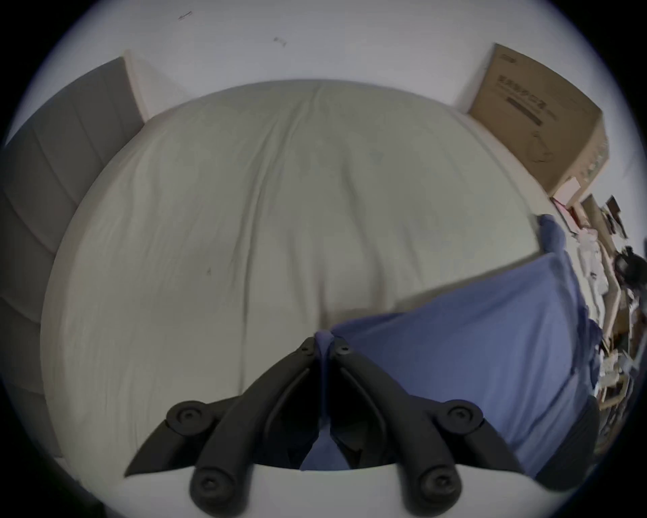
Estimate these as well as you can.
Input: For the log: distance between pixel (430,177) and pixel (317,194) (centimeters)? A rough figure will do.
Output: 16
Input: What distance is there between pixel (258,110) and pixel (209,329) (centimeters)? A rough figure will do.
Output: 40
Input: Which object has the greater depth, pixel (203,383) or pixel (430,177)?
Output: pixel (430,177)
